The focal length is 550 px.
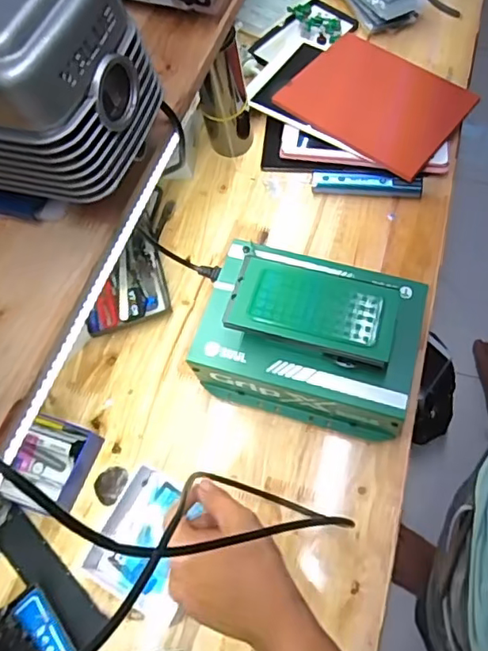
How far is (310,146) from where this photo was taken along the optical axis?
28.86 inches

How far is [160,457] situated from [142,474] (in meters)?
0.02

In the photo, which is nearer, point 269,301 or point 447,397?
point 269,301

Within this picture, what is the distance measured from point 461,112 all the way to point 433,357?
1.869 feet

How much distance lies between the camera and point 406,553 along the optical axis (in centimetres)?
119.1

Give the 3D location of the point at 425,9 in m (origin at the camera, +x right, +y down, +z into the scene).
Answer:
(0.295, -0.515, 0.779)

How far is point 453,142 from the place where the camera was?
2.301 ft

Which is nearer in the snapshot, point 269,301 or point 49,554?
point 269,301

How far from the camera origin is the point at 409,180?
0.69 metres

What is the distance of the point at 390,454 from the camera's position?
610 mm

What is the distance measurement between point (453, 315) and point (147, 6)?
105.8 centimetres

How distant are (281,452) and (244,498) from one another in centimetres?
5.8

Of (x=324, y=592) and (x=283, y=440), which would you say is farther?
(x=283, y=440)

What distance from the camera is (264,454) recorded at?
2.085ft

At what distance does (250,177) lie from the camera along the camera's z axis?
747 millimetres

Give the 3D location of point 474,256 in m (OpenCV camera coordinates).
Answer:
(0.589, -0.176, 1.321)

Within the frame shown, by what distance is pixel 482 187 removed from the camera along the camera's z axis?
1403 mm

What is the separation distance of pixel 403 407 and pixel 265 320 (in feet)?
0.52

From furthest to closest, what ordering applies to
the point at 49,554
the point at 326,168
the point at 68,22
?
the point at 326,168 > the point at 49,554 > the point at 68,22

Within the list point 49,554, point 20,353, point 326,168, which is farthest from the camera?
point 326,168

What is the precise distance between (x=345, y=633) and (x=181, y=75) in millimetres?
528

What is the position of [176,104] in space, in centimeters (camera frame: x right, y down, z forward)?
(-5.7, -19.0, 44.9)

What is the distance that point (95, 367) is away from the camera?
695 mm
